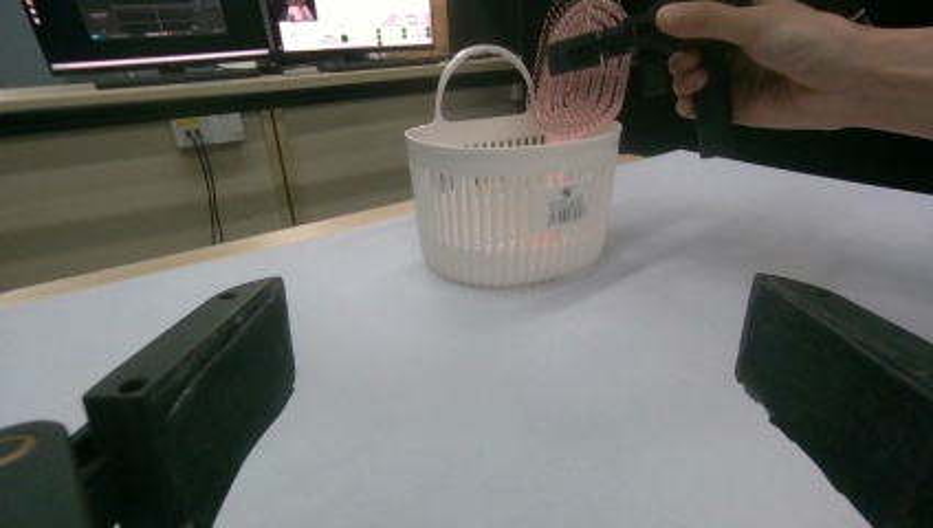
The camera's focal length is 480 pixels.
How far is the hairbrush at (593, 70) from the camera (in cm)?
35.9
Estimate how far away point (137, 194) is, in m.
1.25
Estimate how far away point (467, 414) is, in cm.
23.0
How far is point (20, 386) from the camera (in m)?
0.26
